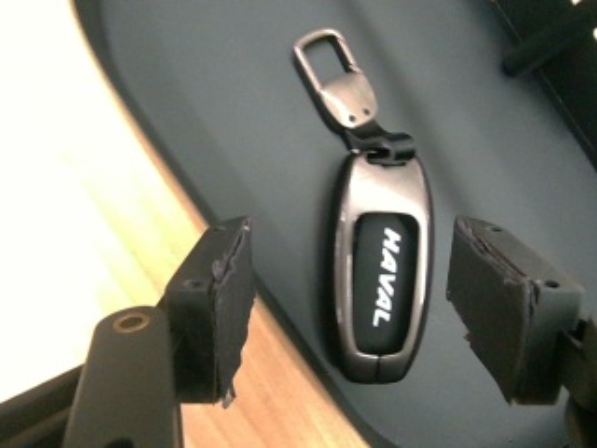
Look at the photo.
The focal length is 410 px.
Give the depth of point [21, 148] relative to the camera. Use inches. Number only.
6.2
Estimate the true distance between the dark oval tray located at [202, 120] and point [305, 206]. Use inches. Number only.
2.1
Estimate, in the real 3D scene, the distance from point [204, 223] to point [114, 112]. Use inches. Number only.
2.2
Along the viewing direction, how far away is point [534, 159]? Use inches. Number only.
6.7
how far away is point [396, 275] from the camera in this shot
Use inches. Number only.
5.8
